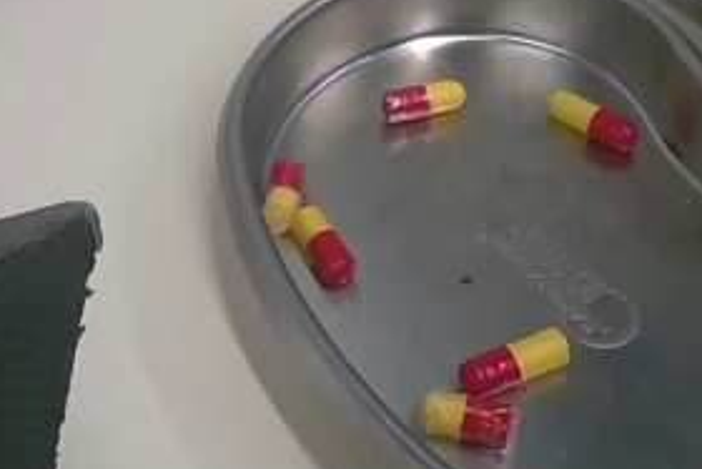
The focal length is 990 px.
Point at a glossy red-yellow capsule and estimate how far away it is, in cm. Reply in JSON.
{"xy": [537, 354], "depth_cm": 18.4}
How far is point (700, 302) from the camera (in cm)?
19.7
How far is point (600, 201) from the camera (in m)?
0.219
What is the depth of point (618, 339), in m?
0.192
